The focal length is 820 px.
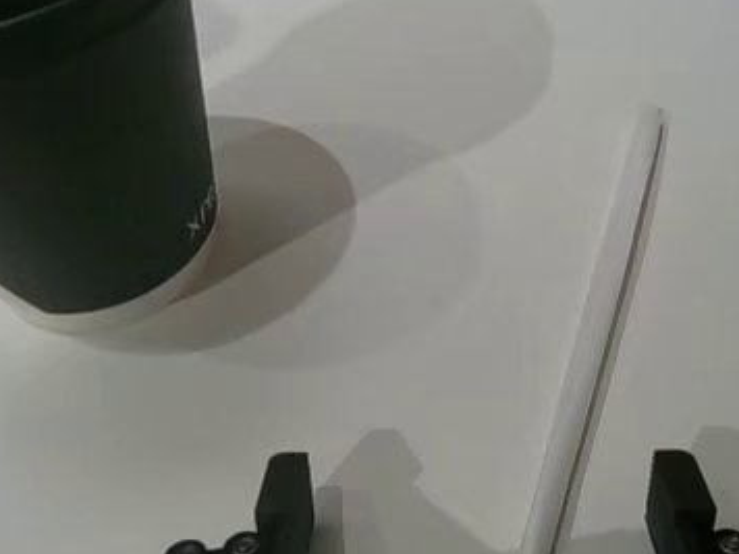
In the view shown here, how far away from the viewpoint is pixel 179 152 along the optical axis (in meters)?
0.193

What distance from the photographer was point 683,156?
0.825ft

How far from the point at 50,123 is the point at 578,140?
16.1cm

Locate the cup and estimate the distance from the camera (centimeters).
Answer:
(32, 79), 15.0 centimeters

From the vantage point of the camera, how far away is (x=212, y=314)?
22.0 centimetres

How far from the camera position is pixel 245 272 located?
0.229m

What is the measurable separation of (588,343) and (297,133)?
118mm

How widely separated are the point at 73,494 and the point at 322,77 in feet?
0.534

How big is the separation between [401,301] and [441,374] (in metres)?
0.026

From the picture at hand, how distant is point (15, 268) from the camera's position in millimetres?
194

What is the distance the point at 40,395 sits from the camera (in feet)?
0.675

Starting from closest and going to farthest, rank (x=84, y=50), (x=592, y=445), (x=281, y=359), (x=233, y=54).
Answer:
1. (x=84, y=50)
2. (x=592, y=445)
3. (x=281, y=359)
4. (x=233, y=54)

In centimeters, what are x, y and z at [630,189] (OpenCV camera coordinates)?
(7.8, -2.6, 24.3)

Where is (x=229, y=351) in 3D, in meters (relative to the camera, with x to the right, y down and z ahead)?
(-0.035, 0.019, 0.211)

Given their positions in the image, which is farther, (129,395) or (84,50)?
(129,395)

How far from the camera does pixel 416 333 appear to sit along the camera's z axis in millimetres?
212

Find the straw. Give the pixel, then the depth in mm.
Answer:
[592,362], 202 mm

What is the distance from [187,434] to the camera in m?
0.195
